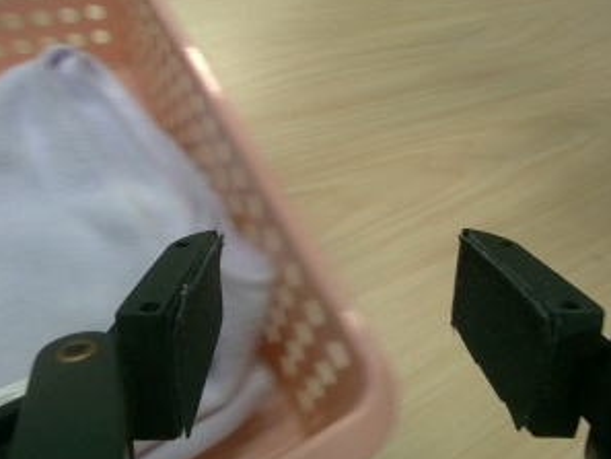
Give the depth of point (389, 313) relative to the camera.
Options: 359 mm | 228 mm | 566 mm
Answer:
228 mm
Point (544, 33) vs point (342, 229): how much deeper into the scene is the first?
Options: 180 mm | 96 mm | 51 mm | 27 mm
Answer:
180 mm
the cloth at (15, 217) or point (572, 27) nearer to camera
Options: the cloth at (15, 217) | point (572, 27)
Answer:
the cloth at (15, 217)
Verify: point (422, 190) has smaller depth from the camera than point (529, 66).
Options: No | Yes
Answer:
Yes
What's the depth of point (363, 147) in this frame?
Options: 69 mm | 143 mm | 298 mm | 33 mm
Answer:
298 mm
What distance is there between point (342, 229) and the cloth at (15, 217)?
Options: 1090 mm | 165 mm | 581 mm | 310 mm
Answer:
165 mm
